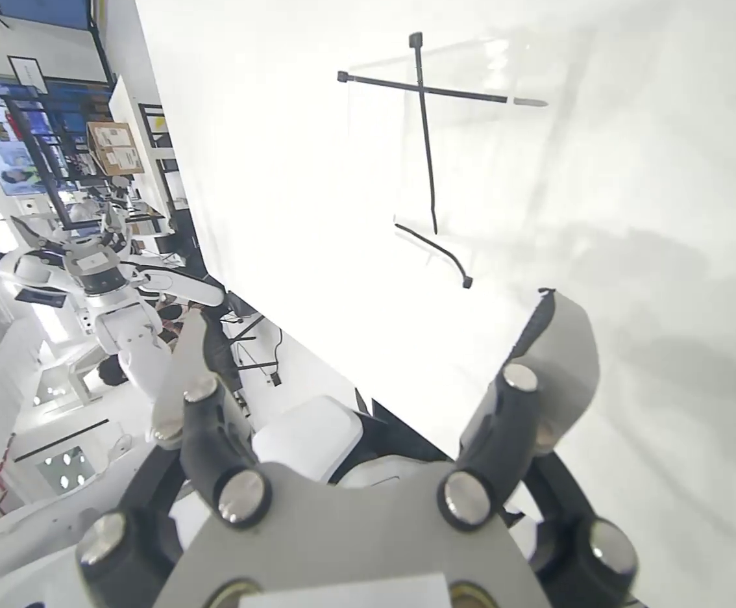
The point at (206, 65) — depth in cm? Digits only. 38.2
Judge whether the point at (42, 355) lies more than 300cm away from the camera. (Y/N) Y
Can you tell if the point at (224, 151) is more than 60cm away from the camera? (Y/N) N
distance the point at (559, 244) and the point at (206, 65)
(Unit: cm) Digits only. 49.2
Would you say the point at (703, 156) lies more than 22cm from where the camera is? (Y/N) N
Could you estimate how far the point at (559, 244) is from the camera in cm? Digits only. 13.3
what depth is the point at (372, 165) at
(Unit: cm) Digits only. 20.9
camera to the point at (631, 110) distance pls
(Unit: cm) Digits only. 9.9
